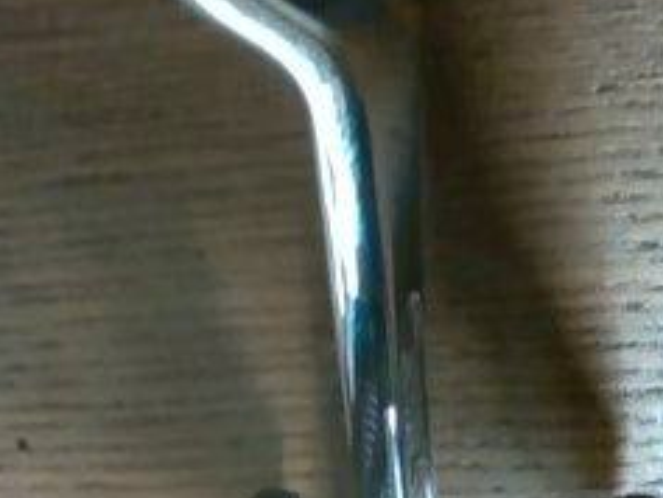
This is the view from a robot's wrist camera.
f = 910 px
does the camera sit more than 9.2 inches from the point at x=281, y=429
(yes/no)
No.
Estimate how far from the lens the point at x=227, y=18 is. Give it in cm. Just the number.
7.3
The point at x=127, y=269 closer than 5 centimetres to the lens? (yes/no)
No.
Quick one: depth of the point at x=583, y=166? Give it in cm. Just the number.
8.3
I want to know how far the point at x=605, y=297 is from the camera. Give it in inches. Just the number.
3.5
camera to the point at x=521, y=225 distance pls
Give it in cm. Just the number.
8.7
